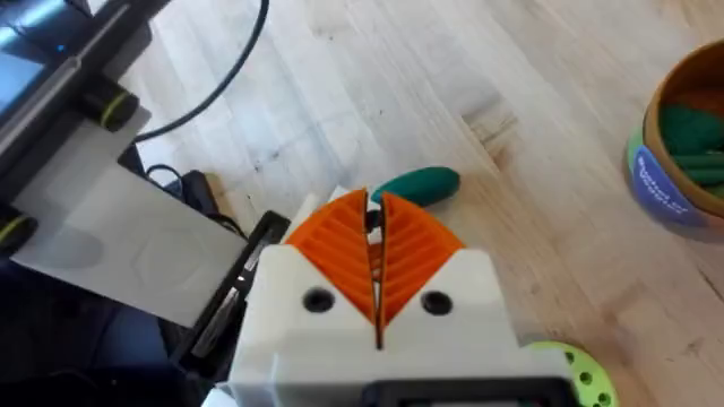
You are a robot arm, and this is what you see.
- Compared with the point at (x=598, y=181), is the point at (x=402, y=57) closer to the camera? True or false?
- False.
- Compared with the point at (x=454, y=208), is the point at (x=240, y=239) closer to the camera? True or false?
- True.
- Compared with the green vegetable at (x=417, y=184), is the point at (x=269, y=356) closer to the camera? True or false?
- True.
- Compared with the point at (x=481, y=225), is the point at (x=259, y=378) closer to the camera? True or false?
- True.
